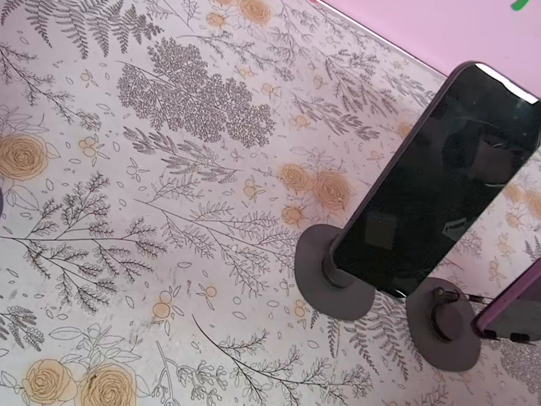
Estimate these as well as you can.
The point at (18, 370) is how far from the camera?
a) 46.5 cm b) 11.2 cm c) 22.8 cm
c
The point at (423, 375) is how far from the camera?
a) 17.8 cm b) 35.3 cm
b
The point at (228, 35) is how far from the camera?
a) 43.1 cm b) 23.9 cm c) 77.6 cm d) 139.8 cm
a
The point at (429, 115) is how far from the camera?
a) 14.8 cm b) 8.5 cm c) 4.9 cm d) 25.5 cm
d
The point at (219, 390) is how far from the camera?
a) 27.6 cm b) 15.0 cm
a
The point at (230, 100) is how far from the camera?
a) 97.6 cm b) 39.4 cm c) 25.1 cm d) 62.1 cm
b
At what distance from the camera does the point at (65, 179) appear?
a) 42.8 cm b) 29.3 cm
b
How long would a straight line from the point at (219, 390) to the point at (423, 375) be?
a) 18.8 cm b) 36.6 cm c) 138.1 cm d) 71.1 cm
a
